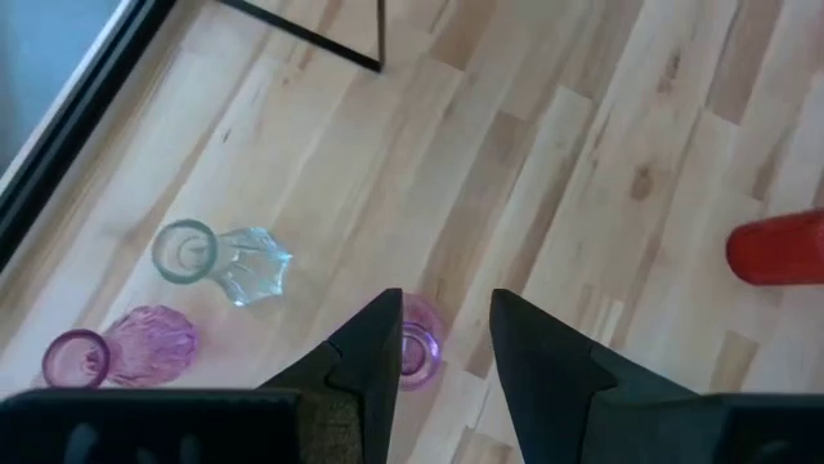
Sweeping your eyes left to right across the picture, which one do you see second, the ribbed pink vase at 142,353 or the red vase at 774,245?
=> The red vase.
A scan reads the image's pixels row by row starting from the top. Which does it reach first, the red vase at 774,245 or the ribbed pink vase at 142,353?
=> The red vase.
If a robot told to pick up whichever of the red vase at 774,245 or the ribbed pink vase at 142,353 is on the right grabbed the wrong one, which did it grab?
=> The ribbed pink vase.
